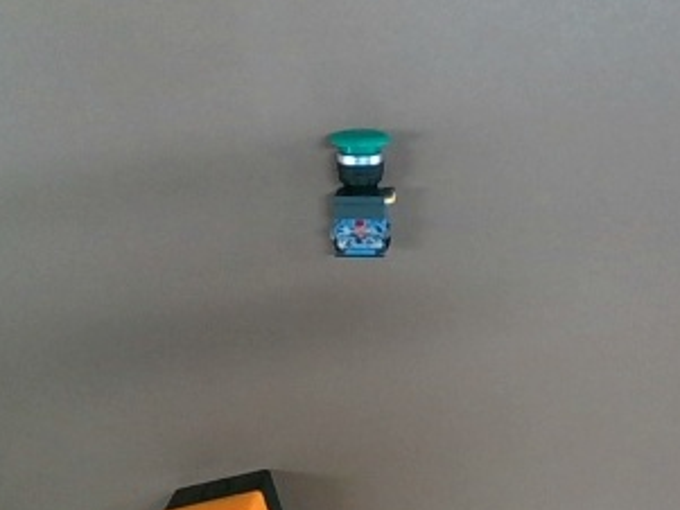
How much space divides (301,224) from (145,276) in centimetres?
11.2

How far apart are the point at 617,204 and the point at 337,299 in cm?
19.8

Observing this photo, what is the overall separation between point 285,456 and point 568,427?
200 millimetres

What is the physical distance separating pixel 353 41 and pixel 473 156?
0.347 ft

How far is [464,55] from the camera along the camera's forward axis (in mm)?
549

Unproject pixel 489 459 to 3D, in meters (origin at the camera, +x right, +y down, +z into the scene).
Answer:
(0.106, 0.145, 0.615)

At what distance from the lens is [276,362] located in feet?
2.012

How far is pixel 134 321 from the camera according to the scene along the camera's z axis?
0.616m

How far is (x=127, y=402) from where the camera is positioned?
0.632 meters

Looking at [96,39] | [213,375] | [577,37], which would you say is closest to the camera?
[577,37]

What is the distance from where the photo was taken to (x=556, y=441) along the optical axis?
1.988 feet

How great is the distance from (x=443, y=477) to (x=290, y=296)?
17.0 cm

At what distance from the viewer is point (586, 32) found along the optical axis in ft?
1.758

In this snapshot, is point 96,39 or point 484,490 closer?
point 96,39

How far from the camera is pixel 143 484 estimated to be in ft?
2.119

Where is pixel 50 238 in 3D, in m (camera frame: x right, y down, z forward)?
(-0.189, -0.011, 0.608)

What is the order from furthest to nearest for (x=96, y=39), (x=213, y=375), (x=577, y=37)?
(x=213, y=375) > (x=96, y=39) > (x=577, y=37)

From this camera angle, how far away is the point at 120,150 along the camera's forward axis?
0.589m

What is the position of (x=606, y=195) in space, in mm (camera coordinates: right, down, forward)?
(176, -39, 560)

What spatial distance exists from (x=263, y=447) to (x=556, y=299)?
9.08 inches

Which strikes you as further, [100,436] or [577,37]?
[100,436]

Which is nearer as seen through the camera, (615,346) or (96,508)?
(615,346)

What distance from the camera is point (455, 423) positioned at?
611 mm
